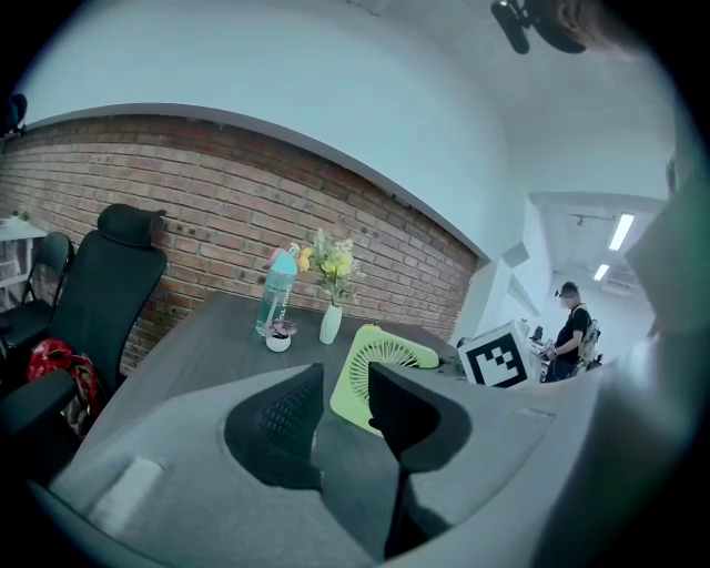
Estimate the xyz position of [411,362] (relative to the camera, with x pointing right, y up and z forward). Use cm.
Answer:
(8.2, -11.4, 21.7)

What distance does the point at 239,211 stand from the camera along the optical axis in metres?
0.57

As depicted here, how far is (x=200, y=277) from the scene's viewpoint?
0.56m

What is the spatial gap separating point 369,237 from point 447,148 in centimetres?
74.6

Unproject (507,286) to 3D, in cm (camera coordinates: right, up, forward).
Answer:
(151.2, -4.3, 129.8)

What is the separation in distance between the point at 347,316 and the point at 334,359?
0.41 metres

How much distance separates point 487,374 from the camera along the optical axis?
127mm

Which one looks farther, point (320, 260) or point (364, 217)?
point (364, 217)

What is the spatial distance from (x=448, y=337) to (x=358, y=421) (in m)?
1.43

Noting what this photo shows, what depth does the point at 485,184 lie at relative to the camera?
966 mm

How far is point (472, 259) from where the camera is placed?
1.25m

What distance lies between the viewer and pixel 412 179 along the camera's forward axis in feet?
2.30

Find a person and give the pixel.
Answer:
(574, 331)

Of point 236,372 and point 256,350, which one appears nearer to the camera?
point 236,372

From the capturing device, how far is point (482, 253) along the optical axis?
112.3 cm

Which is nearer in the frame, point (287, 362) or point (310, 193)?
point (287, 362)

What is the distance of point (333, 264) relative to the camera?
19.35 inches

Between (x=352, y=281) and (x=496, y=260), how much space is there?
125.5 cm
